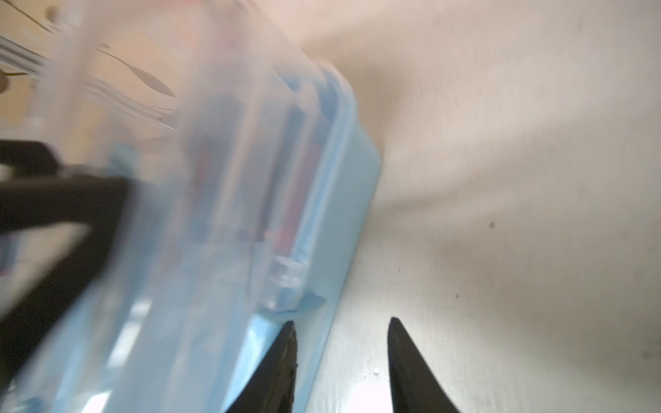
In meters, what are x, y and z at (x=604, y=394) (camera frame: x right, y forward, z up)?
(0.119, 0.101, -0.077)

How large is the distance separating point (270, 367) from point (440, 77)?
0.182 meters

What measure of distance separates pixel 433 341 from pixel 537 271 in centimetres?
6.5

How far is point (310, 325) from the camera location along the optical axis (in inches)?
5.39

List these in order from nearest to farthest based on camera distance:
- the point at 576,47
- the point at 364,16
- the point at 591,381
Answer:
the point at 591,381, the point at 576,47, the point at 364,16

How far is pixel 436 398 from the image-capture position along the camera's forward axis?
0.198ft

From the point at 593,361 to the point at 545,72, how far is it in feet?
0.458

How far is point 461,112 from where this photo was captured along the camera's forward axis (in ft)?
0.490

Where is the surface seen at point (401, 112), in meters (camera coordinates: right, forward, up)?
(0.051, 0.168, 0.062)

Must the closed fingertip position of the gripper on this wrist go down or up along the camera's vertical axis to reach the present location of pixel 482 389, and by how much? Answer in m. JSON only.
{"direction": "down", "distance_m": 0.039}

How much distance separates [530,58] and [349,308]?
0.604 feet

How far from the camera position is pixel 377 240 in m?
0.161

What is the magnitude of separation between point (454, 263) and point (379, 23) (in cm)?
18.6

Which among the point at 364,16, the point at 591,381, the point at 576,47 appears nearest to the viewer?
the point at 591,381

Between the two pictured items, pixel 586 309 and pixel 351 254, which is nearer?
pixel 586 309

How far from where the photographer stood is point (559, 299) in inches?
4.44

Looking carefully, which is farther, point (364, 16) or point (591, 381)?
point (364, 16)

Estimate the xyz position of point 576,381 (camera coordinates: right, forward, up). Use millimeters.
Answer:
(111, 105, -75)

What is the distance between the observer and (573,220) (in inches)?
4.54

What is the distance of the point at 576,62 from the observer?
0.415 feet

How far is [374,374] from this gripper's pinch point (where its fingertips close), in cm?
7.6

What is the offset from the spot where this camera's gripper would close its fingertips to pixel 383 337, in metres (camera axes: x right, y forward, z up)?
(0.033, 0.053, -0.029)

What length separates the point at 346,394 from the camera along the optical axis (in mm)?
152

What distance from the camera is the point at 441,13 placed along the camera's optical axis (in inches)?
6.67

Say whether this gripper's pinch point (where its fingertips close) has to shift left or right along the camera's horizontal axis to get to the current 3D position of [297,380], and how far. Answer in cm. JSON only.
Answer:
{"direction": "left", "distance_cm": 2.2}

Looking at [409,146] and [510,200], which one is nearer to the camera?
[510,200]

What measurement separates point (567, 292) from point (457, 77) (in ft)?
0.427
